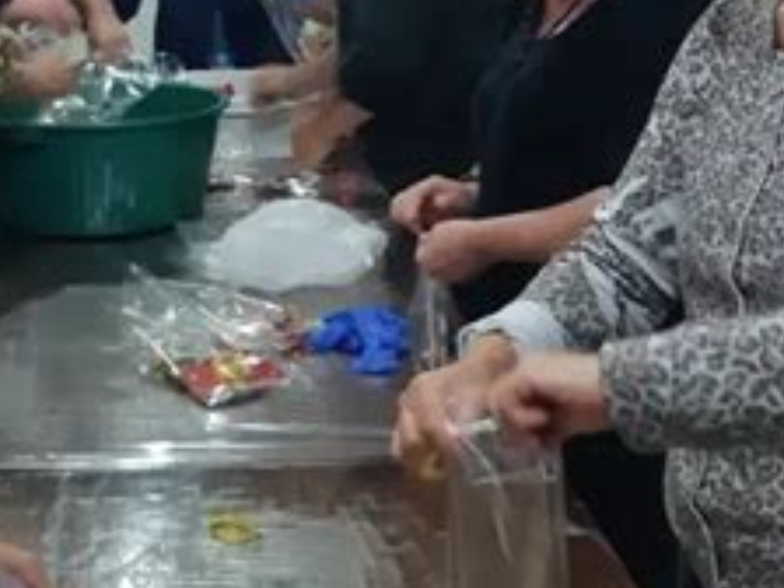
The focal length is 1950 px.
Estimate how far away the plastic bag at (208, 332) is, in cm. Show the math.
Edge pixels: (125, 331), (296, 331)
Real span ≈ 20.1 cm
Apparent span = 296 - 125 = 171 px
Depth = focal length * real span / apparent span = 1950 * 20.1 / 171 = 229.2 cm
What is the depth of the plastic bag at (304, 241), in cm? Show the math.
Edge pixels: (198, 260), (387, 237)
Real span ≈ 25.8 cm
Apparent span = sqrt((387 - 198)^2 + (260 - 237)^2) = 190 px
Depth = focal length * real span / apparent span = 1950 * 25.8 / 190 = 264.8 cm
